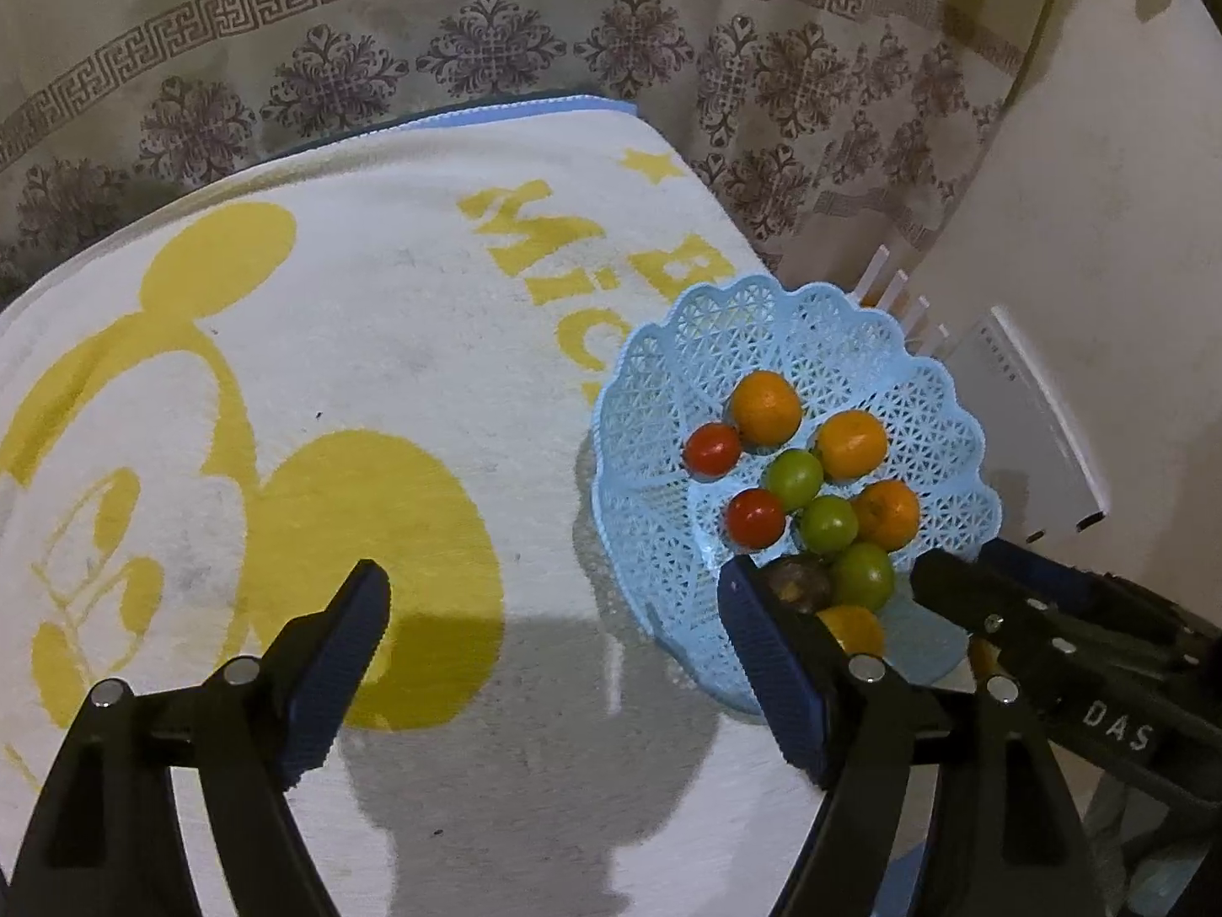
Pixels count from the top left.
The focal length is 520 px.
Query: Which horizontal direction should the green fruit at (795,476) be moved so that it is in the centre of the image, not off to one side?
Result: Left.
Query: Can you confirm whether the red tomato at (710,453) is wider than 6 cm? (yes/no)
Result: No.
